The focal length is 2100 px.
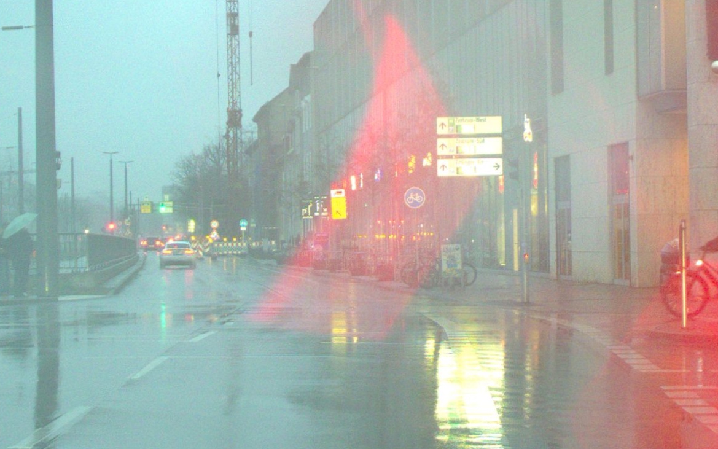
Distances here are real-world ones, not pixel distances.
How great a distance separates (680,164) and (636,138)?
93.8 inches

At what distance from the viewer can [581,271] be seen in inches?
2234

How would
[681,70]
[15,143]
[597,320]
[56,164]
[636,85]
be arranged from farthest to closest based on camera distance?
[597,320] → [636,85] → [681,70] → [56,164] → [15,143]

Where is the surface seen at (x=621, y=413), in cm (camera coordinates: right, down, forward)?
(704, 501, 5656)

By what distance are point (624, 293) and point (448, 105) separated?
6868mm

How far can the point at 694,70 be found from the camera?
4868 cm

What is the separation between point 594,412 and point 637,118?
8.43 metres

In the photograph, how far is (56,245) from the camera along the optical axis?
1778 inches

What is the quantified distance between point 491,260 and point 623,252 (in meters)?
3.86

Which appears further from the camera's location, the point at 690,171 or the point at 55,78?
the point at 690,171

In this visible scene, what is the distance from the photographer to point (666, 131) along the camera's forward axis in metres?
51.2

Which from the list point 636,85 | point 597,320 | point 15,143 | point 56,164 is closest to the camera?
point 15,143

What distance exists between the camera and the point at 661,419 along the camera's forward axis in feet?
168

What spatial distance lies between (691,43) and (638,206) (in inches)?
343

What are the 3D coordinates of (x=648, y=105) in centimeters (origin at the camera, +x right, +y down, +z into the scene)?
(774, -315, 5650)

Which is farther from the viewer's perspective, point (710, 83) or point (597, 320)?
point (597, 320)

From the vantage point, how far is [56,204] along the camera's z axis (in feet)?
149

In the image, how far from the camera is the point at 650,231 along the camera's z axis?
51.7 metres

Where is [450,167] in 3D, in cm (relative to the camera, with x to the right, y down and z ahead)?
(272, -169, 6254)

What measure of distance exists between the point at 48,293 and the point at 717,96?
1537 centimetres

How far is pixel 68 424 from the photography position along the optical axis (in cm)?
1538

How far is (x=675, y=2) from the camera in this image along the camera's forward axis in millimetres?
48648

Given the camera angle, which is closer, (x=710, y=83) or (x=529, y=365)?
(x=710, y=83)
